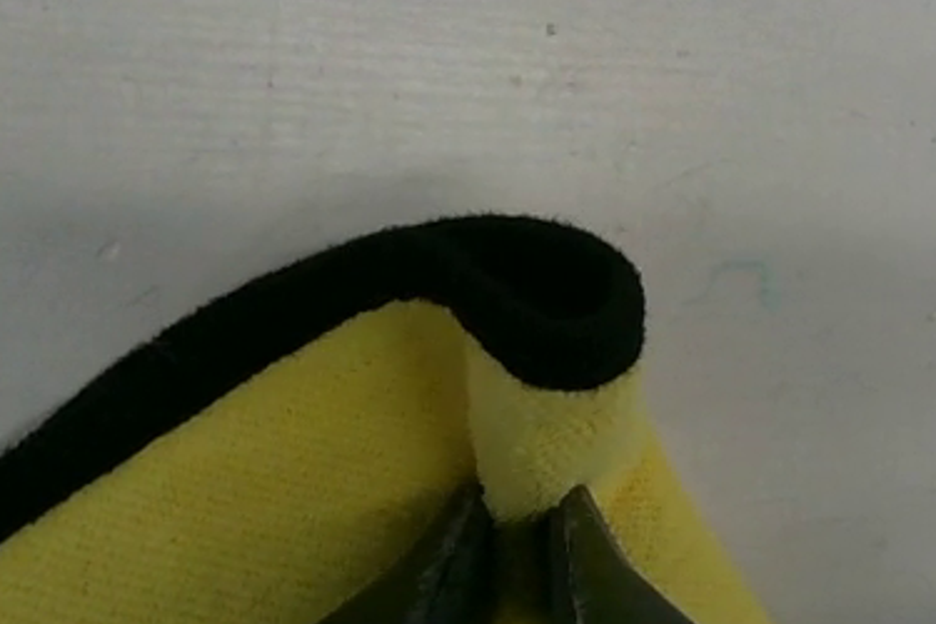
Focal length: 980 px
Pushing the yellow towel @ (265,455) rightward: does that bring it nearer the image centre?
yes
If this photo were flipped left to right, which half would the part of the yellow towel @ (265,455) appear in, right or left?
right
